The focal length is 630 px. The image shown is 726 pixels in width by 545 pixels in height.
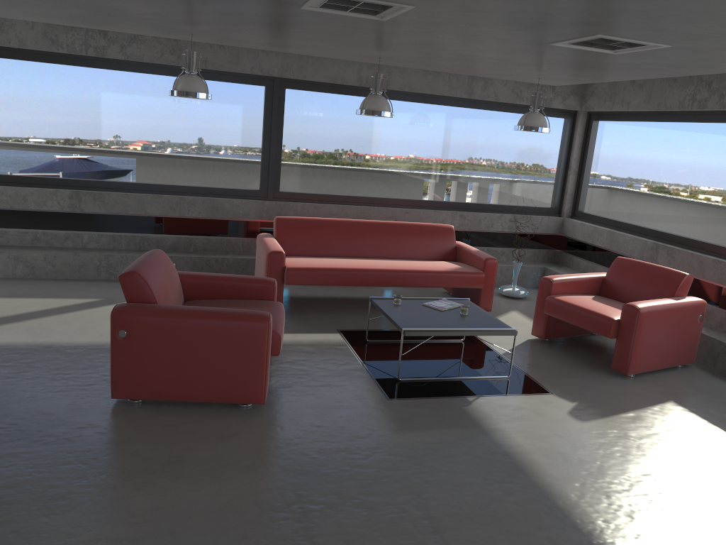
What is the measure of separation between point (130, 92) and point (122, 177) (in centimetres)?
98

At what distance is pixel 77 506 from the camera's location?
310cm

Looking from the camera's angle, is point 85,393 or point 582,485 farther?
point 85,393

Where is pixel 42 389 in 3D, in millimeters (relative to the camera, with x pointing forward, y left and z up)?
(4331, 2205, -803)

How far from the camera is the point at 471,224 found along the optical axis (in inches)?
342

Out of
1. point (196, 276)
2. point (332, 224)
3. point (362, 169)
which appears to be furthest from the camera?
point (362, 169)

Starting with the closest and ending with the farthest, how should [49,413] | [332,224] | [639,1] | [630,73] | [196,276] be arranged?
[639,1]
[49,413]
[196,276]
[630,73]
[332,224]

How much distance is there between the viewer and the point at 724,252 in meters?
6.53

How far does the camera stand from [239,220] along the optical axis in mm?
7797

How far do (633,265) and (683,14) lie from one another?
3598 millimetres

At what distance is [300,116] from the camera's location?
25.8 feet

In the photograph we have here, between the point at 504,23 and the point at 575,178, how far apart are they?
5.51 meters

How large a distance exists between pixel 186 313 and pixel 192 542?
160 cm

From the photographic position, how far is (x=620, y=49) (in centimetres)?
443

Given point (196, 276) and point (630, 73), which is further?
point (630, 73)

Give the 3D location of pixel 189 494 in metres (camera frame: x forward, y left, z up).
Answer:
(3.28, 0.90, -1.16)

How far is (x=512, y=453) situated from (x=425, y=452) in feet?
1.89

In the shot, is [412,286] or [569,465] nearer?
[569,465]

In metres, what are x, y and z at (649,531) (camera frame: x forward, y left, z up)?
(3.32, -1.51, -1.37)

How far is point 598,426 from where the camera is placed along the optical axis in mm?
4536

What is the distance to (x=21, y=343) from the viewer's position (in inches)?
201

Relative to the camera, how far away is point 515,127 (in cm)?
682

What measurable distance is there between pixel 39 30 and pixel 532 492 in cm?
667
